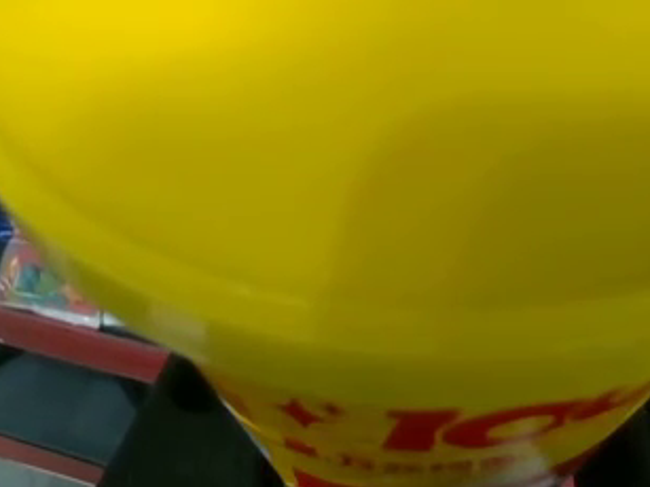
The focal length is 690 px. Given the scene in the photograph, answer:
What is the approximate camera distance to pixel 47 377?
1.108 metres

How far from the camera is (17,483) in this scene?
43.33 inches

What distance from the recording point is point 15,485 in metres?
1.099

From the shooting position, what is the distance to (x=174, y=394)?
0.092 meters

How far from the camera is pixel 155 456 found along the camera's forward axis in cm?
8.5

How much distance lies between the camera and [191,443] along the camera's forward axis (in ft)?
0.282

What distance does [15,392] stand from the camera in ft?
3.612

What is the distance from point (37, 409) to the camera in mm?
1086
